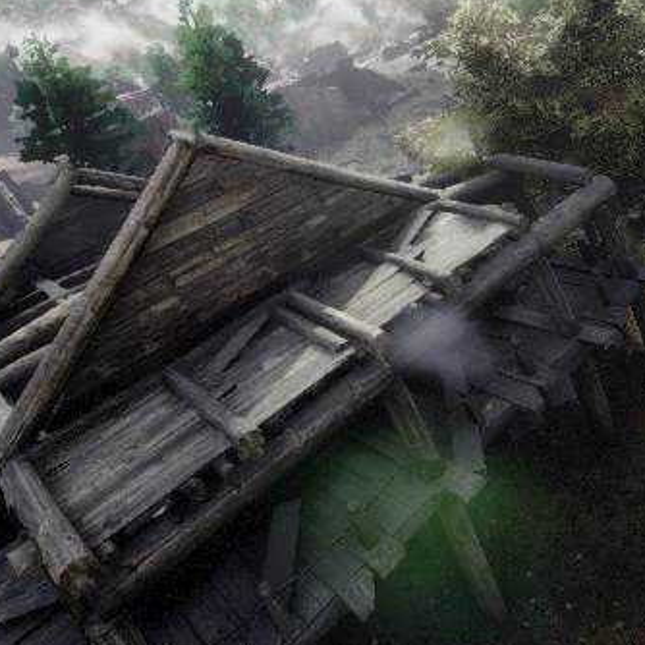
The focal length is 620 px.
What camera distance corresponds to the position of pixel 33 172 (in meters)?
73.0

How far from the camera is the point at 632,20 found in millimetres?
13269

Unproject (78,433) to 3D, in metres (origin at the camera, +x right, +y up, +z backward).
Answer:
(-3.30, -1.45, -9.82)

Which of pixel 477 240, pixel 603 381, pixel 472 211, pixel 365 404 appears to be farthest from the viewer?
pixel 603 381

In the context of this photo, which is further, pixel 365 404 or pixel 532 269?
pixel 532 269

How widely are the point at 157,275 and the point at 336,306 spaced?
2857 mm

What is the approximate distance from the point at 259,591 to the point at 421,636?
406cm

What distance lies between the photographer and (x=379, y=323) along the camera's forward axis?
10.0 metres

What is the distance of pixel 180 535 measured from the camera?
8427mm

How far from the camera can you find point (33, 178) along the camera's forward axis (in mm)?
67214

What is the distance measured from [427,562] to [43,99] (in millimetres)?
30842

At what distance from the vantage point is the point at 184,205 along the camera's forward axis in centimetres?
1032

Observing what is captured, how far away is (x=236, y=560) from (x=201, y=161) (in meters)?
6.37

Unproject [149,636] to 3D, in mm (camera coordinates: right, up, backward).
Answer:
(-2334, -4399, -10357)

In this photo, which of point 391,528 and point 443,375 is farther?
point 443,375

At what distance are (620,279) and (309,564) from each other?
870 centimetres

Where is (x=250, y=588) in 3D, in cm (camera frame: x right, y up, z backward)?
(-95, -383, -1024)

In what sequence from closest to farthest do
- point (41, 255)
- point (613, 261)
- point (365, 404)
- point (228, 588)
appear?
point (365, 404) < point (228, 588) < point (613, 261) < point (41, 255)

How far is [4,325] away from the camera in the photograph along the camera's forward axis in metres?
17.9

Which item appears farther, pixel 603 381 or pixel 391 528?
pixel 603 381

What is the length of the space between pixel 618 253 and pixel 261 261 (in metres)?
7.72

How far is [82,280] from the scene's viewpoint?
20.7 meters

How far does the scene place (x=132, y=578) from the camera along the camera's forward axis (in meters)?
8.19
